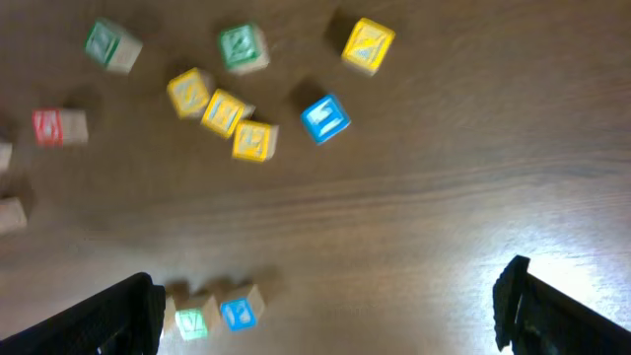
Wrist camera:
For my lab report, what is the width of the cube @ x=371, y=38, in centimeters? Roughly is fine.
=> 3 cm
